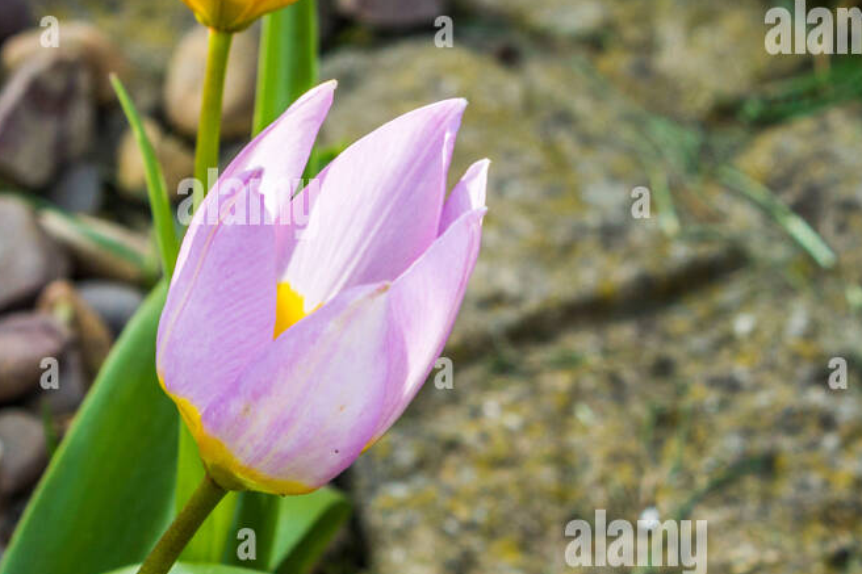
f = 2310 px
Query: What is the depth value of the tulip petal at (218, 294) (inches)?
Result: 13.4
